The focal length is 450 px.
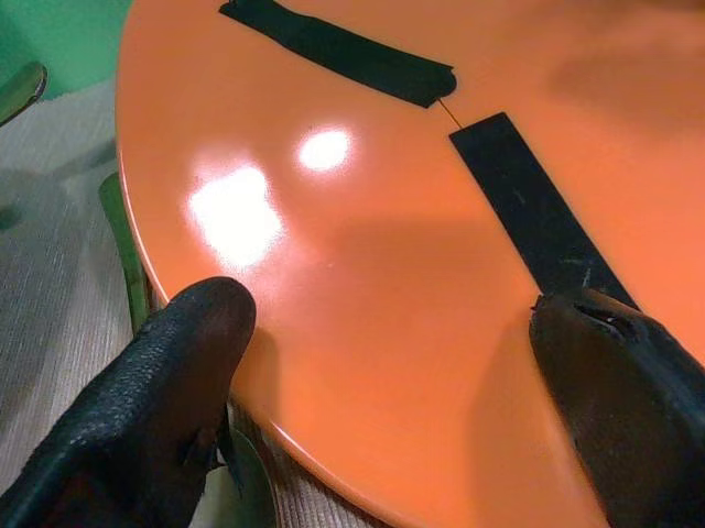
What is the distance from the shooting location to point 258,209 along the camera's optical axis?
0.130 meters

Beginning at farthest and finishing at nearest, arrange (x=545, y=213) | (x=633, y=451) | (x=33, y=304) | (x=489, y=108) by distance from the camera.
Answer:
(x=33, y=304) > (x=489, y=108) > (x=545, y=213) > (x=633, y=451)

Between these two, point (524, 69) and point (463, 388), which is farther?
point (524, 69)

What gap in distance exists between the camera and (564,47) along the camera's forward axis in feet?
0.477

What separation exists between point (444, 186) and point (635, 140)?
0.055 metres

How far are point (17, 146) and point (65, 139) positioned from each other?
0.029m

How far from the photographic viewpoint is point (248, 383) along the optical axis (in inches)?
4.02

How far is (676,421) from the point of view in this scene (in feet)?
0.200

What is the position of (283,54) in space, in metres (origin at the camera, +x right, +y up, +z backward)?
(-0.026, 0.073, -0.157)

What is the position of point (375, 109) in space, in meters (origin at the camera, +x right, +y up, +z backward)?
(0.006, 0.049, -0.143)

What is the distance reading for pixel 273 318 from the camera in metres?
0.112

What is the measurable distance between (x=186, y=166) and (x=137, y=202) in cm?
1.8

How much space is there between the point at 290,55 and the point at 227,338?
0.364 ft

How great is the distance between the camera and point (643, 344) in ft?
0.231

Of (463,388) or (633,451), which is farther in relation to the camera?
(463,388)

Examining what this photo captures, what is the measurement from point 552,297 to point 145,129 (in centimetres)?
12.8

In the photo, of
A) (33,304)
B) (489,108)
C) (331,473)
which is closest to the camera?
(331,473)

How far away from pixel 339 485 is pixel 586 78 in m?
0.136

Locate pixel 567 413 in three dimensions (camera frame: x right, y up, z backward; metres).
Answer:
(0.042, -0.030, -0.089)

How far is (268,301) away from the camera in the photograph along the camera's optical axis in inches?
4.51

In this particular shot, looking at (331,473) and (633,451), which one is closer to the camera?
(633,451)

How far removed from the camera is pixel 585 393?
8.3cm

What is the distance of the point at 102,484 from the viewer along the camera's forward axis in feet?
0.184
